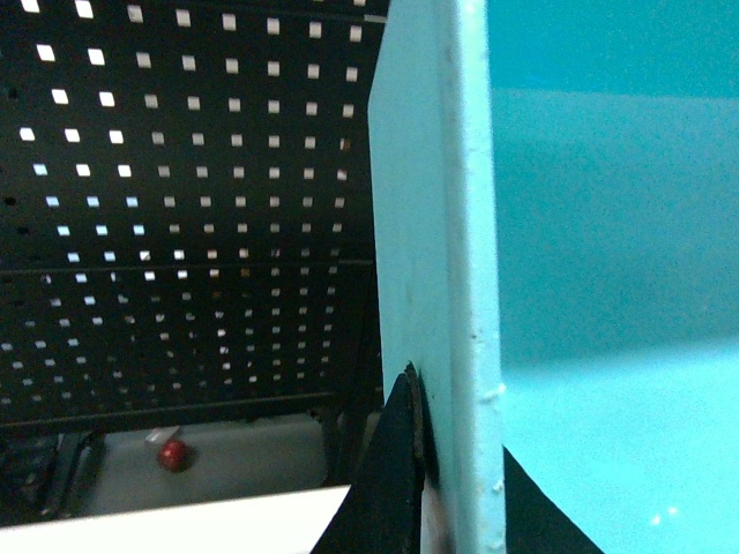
1. From the camera's point of view, is the point at x=440, y=158 or the point at x=50, y=102 farther away?
[A] the point at x=440, y=158
[B] the point at x=50, y=102
B
2. Is the point at x=508, y=268 in excess of 400 millimeters from the lens?
[A] No
[B] Yes
A
3. Which object, the point at x=594, y=350 or the point at x=37, y=428, has more distance to the camera?
[A] the point at x=594, y=350
[B] the point at x=37, y=428
B
4. Between the point at x=594, y=350 and the point at x=508, y=268, how far is it?
[A] 23 millimeters
[B] 165 millimeters
[C] 85 millimeters
[D] 44 millimeters
D
5. is the point at x=721, y=406 further away than 400 millimeters from cam
[A] Yes
[B] No
B
6. distance from the point at x=440, y=158 to the point at x=521, y=433?
[A] 122 millimeters
[B] 62 millimeters
A
